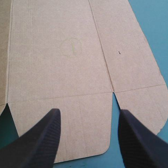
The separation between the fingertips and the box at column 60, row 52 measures 24.8 centimetres.
